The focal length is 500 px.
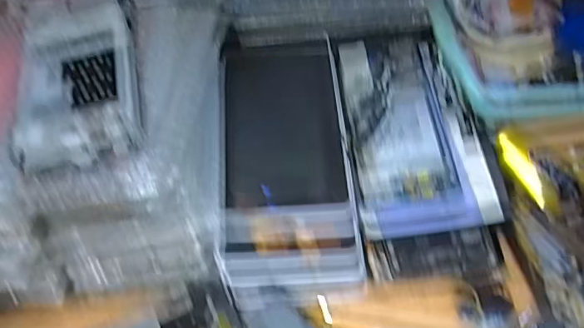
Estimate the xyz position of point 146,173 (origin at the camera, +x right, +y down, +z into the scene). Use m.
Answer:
(-0.079, 0.005, 0.271)

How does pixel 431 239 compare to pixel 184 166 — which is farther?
pixel 431 239

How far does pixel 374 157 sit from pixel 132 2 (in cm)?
21.0

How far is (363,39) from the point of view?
1.403 feet

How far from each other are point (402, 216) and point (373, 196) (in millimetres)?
25

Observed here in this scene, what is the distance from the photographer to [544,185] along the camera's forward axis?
1.221ft

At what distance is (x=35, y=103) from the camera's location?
287 mm

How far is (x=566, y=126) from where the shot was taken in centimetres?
39.2

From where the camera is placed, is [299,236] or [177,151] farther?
[299,236]

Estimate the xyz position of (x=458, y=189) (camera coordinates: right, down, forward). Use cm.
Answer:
(12.0, 1.8, 35.9)

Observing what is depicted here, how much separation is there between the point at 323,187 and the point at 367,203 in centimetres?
3.5

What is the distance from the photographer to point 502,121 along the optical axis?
0.410 metres

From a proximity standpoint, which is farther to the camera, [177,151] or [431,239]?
[431,239]

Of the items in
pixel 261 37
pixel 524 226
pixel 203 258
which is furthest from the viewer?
pixel 261 37

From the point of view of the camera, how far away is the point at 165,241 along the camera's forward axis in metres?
0.328

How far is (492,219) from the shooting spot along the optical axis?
1.156ft

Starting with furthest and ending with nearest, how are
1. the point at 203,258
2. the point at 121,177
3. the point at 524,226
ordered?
1. the point at 524,226
2. the point at 203,258
3. the point at 121,177

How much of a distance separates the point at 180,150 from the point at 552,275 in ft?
0.901

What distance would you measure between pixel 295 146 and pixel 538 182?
0.183m

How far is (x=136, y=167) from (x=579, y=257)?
311mm

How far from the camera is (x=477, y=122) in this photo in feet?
1.267

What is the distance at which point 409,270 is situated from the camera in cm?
36.4

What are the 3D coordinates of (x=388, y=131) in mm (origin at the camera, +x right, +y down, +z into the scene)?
(75, -25, 385)
